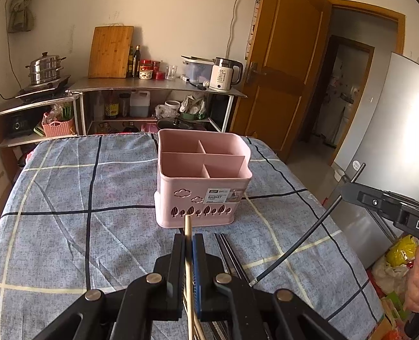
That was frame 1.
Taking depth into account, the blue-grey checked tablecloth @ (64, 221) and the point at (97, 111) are 1.3 m apart.
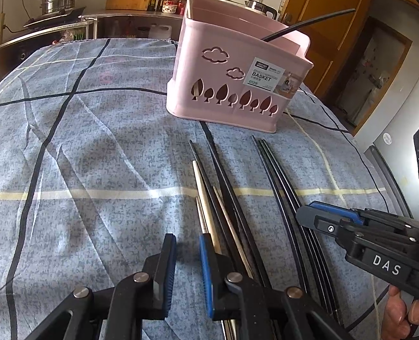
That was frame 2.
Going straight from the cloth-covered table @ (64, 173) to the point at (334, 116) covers 0.5 m.
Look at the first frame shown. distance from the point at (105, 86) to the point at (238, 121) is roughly 1.1 m
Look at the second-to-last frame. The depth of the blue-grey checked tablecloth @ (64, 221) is 0.3 m.
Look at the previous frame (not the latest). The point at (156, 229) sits 0.3 m from the camera.
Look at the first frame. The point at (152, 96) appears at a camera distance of 1.5 m.
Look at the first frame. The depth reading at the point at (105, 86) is 1.0 m.
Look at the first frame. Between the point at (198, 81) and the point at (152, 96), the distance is 0.4 m.
